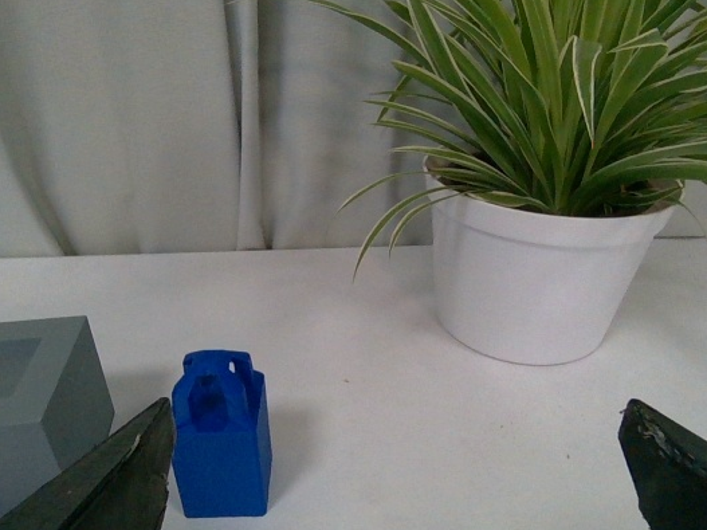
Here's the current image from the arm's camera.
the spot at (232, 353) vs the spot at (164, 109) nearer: The spot at (232, 353).
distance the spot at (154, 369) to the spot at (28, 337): 11.9 cm.
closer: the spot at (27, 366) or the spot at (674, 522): The spot at (674, 522).
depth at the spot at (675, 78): 30.4 cm.
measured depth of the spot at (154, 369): 40.6 cm.
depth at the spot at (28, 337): 29.9 cm.
